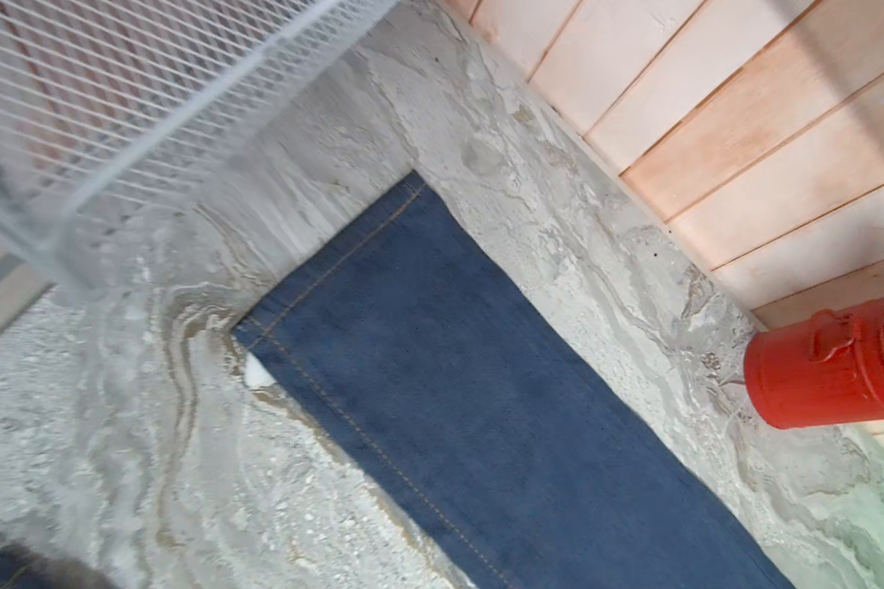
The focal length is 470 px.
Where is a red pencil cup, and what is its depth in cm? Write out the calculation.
Location: (818, 364)
Edge pixels: (815, 315), (839, 423)
Span in pixels = sqrt((839 - 815)**2 + (423 - 315)**2) = 111 px
Real span ~ 8.8 cm
Depth = focal length * real span / span in pixels = 470 * 8.8 / 111 = 37.3 cm
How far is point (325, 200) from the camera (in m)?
0.31
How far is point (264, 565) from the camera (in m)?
0.25
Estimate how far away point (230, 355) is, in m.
0.27
